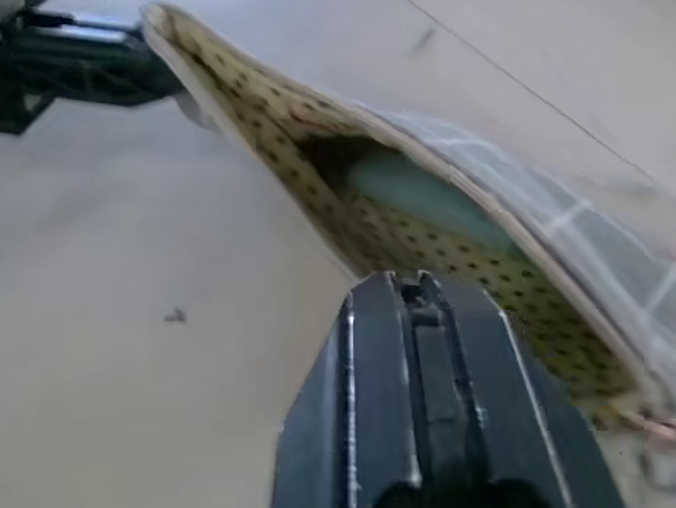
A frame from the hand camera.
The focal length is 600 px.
Given the point at x=272, y=108 and the point at x=541, y=432, the farther one from the lens is the point at x=272, y=108.
The straight-line distance between the point at x=623, y=304 and the point at x=541, y=432 is 94 mm.
Measured from the camera, the point at x=605, y=152 is 289 mm away.
From the camera's viewpoint, the closer of the point at x=372, y=125 and the point at x=596, y=152 is the point at x=372, y=125.
Measured from the camera, the farther of the point at x=623, y=304 and the point at x=455, y=11 is the point at x=455, y=11.
In the real scene, the point at x=455, y=11 and the point at x=596, y=152 are separated by 137 mm, point to point.
The 3D distance between the point at x=372, y=125 and the point at x=272, y=108 comes to 38 mm.
